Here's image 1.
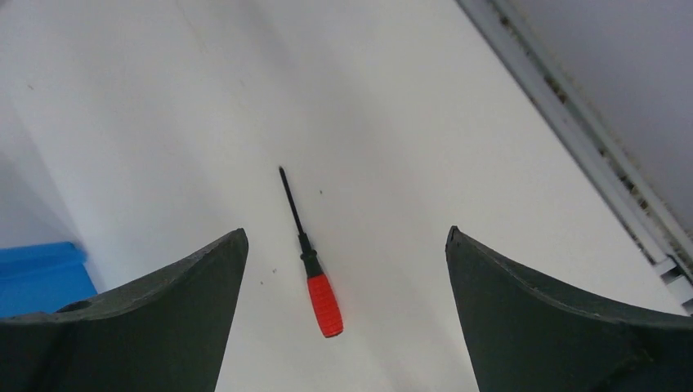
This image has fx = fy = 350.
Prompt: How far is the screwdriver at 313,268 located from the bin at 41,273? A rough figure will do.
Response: Roughly 0.26 metres.

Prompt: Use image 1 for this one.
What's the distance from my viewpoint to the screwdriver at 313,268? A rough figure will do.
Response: Depth: 0.34 metres.

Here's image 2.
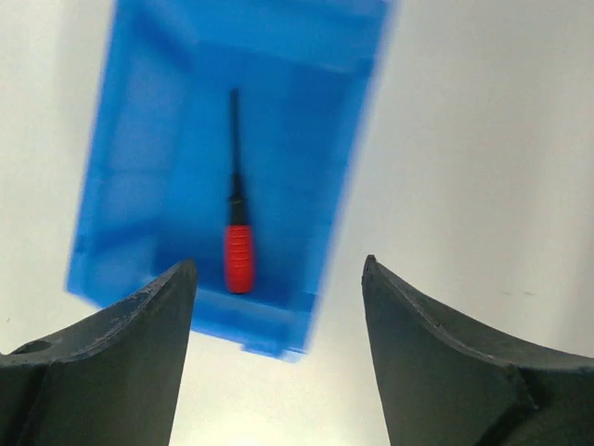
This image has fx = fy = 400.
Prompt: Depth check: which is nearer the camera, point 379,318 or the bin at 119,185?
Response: It looks like point 379,318 is nearer.

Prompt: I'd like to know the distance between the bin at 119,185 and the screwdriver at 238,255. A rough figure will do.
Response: ~0.11 metres

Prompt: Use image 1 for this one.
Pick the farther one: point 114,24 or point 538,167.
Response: point 114,24

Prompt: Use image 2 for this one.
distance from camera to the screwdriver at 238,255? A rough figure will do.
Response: Around 0.32 metres.

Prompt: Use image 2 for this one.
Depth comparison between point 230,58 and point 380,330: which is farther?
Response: Point 230,58, by depth.

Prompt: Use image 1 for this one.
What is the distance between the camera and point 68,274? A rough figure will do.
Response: The depth is 0.36 metres.

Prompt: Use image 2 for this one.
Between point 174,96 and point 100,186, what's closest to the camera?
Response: Point 100,186 is closest.

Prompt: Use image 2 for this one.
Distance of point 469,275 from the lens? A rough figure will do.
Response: Depth: 0.34 metres.

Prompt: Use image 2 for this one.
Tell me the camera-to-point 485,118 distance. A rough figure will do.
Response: The depth is 0.32 metres.

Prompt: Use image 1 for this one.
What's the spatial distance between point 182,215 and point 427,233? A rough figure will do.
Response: Just about 0.25 metres.

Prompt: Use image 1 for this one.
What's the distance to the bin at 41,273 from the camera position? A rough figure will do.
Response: Estimated at 0.33 metres.

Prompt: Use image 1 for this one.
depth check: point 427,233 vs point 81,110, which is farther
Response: Point 81,110 is further.

